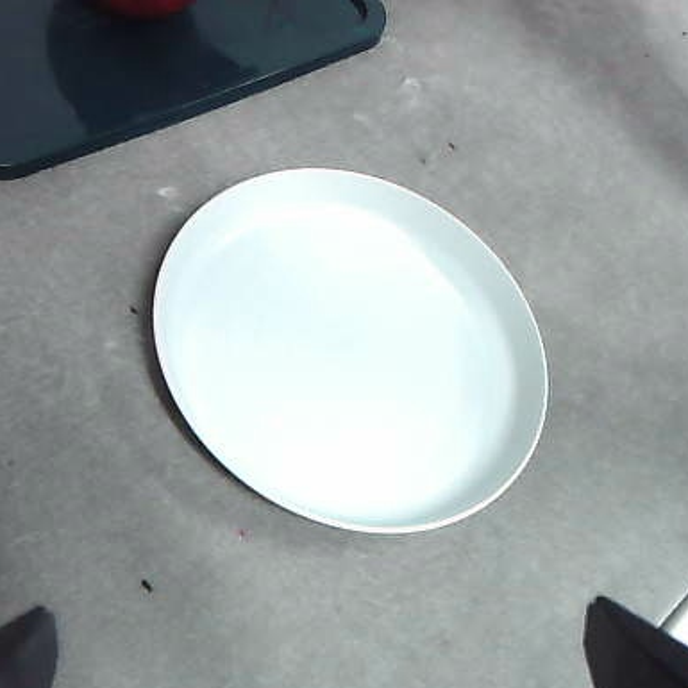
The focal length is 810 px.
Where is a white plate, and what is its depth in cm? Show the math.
Location: (349, 347)
Edge pixels: (205, 205), (496, 496)
Apparent span = sqrt((496 - 205)^2 + (496 - 205)^2) = 412 px
Actual span: about 18.6 cm
Distance = focal length * actual span / apparent span = 810 * 18.6 / 412 = 36.6 cm
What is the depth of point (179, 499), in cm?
32.8
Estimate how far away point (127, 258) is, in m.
0.37
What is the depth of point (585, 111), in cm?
51.1
